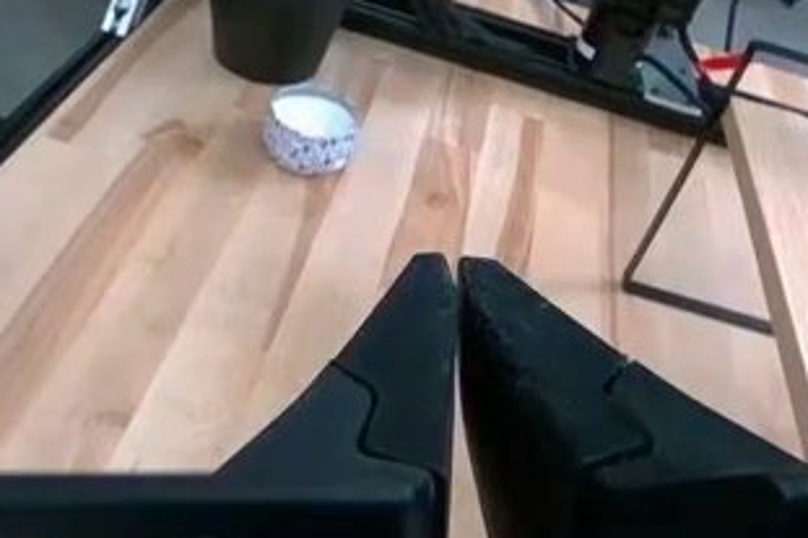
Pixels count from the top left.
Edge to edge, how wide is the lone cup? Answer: 59 millimetres.
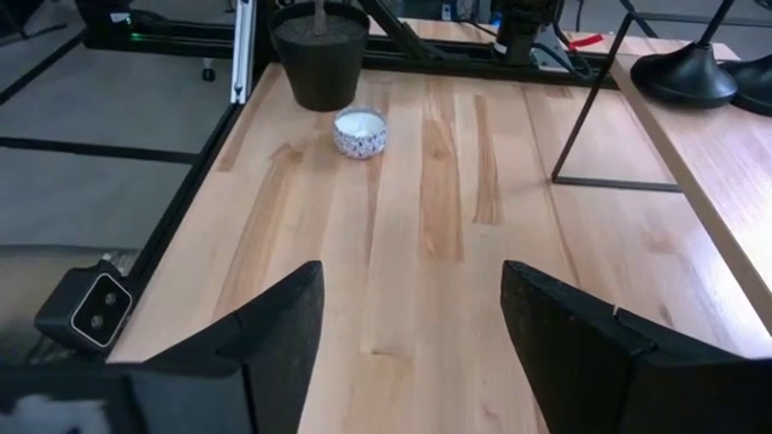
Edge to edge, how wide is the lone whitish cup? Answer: 58 millimetres.
